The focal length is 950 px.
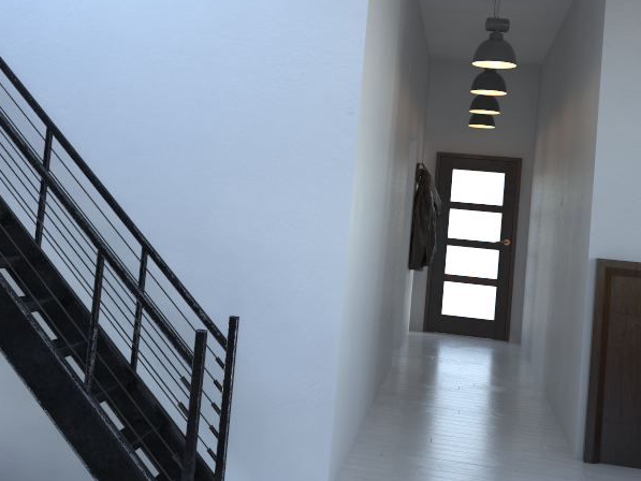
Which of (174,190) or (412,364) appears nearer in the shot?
(174,190)

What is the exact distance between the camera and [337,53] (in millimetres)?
4624

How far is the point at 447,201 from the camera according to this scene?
11.8 meters

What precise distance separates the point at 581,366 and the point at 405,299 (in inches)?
170

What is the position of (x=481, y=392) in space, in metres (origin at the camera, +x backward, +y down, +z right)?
(-8.04, 1.22, 1.30)

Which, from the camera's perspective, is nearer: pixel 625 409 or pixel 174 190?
pixel 174 190

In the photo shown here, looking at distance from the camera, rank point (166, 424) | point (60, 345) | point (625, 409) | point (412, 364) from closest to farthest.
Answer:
1. point (60, 345)
2. point (166, 424)
3. point (625, 409)
4. point (412, 364)

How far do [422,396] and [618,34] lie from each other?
3127 mm

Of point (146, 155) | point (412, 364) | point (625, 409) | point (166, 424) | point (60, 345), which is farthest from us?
point (412, 364)

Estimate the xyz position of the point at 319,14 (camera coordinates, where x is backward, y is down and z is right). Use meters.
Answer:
(-4.63, -1.12, 0.00)

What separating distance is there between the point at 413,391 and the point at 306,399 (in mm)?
3206

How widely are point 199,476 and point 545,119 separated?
675cm

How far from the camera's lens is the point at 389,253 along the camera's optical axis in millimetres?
7426

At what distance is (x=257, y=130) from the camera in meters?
4.69

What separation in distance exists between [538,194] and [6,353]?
7.45 m

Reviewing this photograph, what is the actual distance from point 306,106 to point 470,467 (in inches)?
91.0

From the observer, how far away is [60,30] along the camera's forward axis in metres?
4.83

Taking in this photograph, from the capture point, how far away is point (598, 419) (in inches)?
236

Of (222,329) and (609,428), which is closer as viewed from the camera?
(222,329)

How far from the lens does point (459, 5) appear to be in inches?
338

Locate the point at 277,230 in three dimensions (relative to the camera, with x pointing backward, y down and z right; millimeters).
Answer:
(-4683, -51, -211)

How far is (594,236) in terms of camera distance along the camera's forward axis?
6.04m

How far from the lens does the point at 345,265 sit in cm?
464
